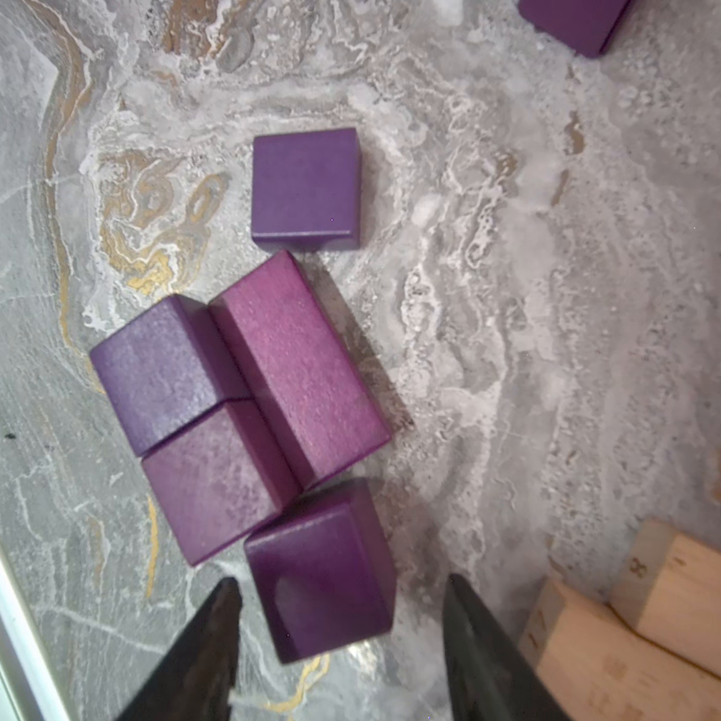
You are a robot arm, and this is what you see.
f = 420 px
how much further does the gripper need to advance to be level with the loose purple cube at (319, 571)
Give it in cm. 0.6 cm
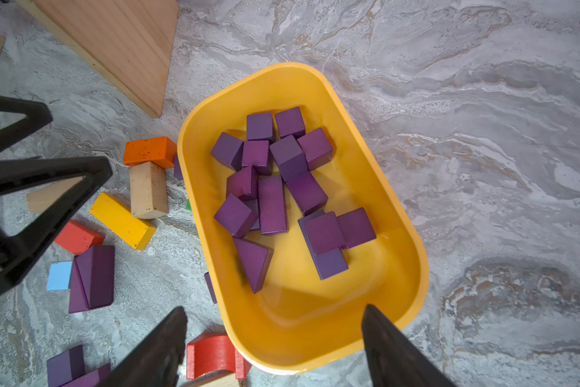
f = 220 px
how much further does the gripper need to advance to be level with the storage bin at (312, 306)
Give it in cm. 9.0 cm
